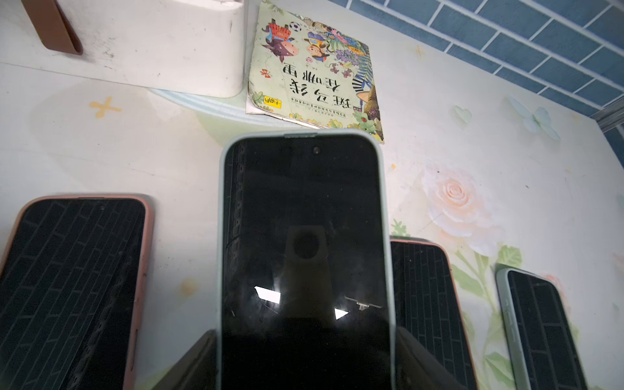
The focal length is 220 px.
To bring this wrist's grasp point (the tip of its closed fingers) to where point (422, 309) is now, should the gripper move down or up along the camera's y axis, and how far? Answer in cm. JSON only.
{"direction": "down", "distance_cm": 3.2}

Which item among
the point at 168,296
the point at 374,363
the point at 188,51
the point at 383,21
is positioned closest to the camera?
the point at 374,363

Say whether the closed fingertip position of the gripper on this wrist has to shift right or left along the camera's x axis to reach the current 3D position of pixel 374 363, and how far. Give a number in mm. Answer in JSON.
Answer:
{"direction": "right", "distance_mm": 26}

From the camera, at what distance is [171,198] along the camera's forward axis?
0.583ft

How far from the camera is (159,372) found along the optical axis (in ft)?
0.446

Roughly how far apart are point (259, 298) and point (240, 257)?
0.017m

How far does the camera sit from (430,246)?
216 millimetres

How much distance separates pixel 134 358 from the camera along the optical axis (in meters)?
0.135

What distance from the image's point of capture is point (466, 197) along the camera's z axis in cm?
27.8

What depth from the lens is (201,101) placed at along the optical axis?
8.69 inches

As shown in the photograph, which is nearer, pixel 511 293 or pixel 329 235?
pixel 329 235

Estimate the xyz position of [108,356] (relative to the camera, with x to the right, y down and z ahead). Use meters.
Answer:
(-0.117, 0.082, 0.129)

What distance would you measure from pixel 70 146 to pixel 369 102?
0.310m

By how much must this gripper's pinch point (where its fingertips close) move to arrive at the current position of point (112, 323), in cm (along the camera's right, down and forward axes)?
(-11.9, 1.6, 4.0)

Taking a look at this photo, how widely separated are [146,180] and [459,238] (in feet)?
1.039

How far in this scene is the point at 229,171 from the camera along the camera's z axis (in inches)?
3.69

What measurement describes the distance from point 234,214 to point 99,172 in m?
0.157

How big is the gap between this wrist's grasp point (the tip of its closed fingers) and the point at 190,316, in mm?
99

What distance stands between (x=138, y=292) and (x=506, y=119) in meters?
0.565

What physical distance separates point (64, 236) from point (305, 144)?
0.173 metres

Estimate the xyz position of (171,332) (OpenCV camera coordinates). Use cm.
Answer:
(-8.9, 7.7, 14.5)

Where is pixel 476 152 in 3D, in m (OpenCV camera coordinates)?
(0.255, -0.078, 0.323)

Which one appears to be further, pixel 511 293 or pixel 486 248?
pixel 486 248

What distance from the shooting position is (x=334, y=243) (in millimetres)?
86

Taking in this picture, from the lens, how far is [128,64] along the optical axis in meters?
0.192

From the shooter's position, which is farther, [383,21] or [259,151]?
[383,21]

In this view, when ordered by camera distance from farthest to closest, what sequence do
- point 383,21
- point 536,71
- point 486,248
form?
point 536,71
point 383,21
point 486,248
